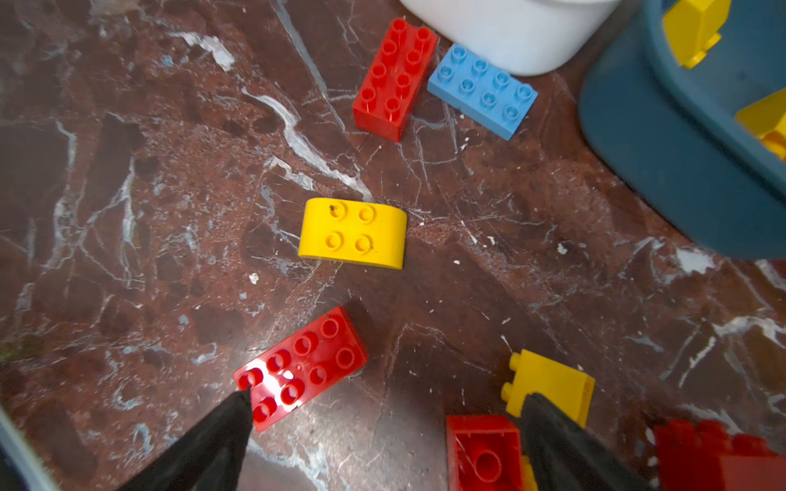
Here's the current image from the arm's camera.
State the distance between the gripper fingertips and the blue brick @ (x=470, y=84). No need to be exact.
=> 7 in.
